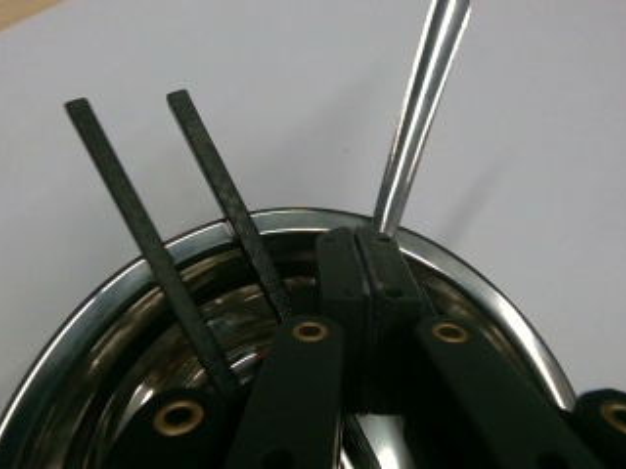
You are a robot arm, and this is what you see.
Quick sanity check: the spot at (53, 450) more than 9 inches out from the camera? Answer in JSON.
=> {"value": false}
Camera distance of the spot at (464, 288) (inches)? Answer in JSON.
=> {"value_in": 3.9}
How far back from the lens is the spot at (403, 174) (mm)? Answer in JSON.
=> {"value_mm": 96}
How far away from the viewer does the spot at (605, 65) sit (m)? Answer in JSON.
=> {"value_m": 0.253}
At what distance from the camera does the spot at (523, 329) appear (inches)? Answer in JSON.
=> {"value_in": 4.3}
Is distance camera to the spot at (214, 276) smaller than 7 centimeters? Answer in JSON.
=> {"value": false}
